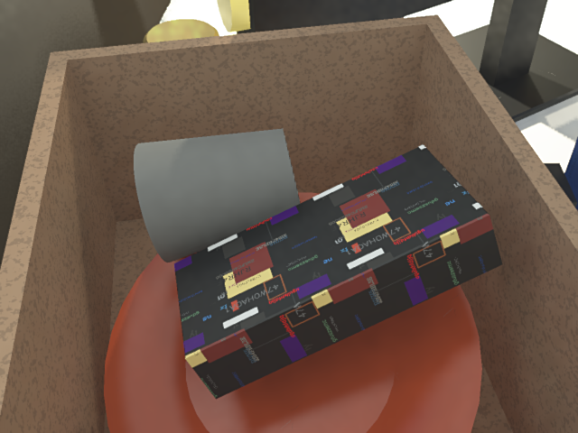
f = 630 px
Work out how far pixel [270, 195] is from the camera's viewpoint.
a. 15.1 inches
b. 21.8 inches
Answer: a. 15.1 inches
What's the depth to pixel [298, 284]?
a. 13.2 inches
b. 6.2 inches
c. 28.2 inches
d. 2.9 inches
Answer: a. 13.2 inches
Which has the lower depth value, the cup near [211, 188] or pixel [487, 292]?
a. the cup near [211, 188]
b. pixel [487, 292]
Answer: a. the cup near [211, 188]
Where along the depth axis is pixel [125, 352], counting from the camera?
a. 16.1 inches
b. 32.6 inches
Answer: a. 16.1 inches
